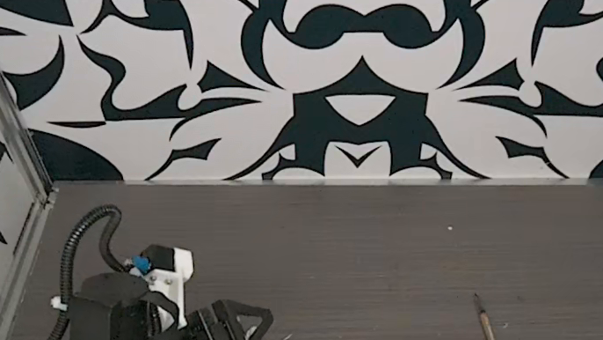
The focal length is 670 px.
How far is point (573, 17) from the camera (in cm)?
103.3
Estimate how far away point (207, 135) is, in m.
1.200
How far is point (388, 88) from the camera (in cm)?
111.7
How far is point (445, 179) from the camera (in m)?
1.281
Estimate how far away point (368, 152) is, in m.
1.229
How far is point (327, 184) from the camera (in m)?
1.281
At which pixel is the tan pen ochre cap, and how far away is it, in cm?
(487, 325), 103.0 cm
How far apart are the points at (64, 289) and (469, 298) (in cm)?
68.5
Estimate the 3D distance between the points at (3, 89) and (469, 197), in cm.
83.4
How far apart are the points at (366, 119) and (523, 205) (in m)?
0.332
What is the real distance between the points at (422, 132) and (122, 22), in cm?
53.0
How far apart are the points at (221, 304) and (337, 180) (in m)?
0.640
